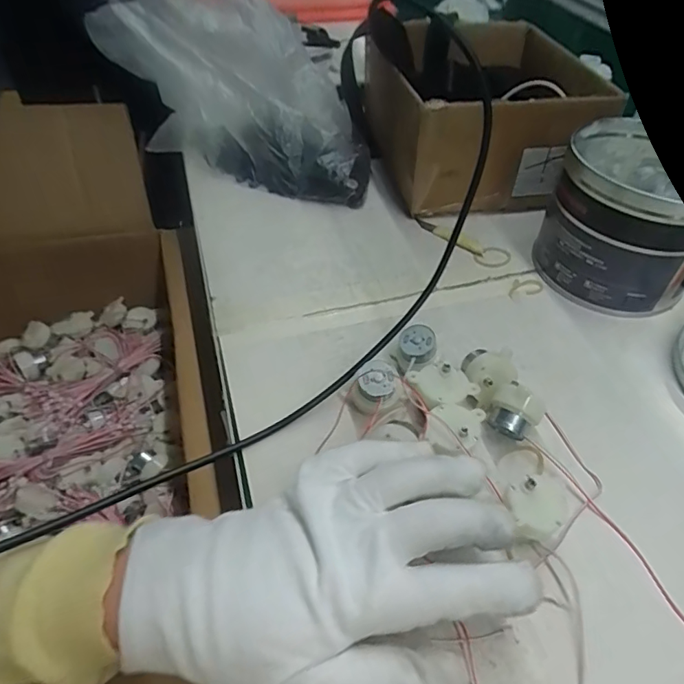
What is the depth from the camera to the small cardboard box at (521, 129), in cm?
50.7
